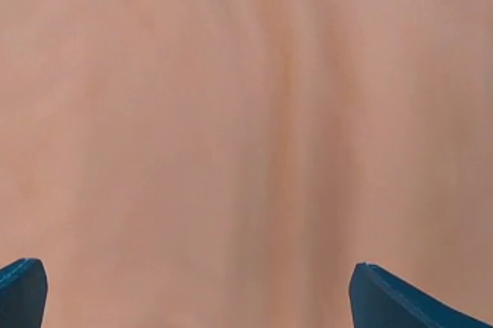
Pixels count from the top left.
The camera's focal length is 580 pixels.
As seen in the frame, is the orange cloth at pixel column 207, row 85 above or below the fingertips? above
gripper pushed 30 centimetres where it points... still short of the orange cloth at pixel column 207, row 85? nope
